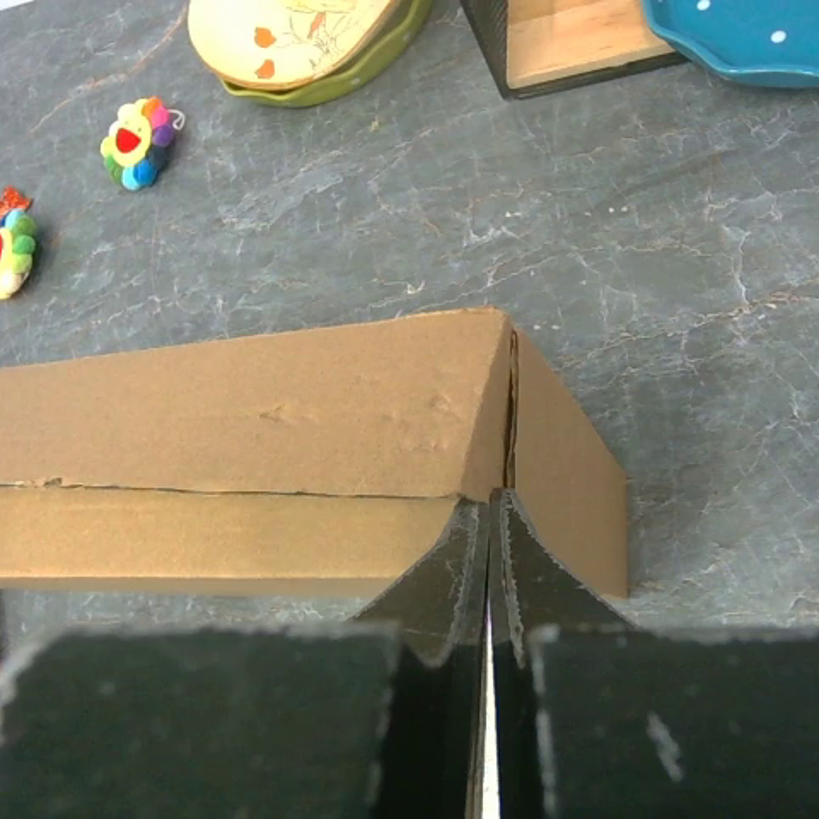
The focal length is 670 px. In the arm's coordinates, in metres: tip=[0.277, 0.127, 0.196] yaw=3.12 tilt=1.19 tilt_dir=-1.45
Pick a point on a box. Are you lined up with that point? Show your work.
Box: at (543, 46)
Spot straight below the gripper: (597, 552)
Error right in the image: about -0.026 m
Error up in the image: about 0.303 m
Image right, in the arm's axes = (cos(yaw), sin(yaw)) = (cos(3.12), sin(3.12)) = (-1.000, 0.022)
Image up, in the arm's axes = (-sin(yaw), cos(yaw)) = (-0.022, -1.000)
Move = error right * image right + error up * image up = -0.026 * (-1.000, 0.022) + 0.303 * (-0.022, -1.000) = (0.019, -0.304) m
Target = tip + move = (0.277, 0.127) + (0.019, -0.304) = (0.296, -0.177) m
Distance to move = sqrt(0.019^2 + (-0.304)^2) = 0.305 m
Lined up (within 0.02 m)? 0.305 >= 0.02, so no
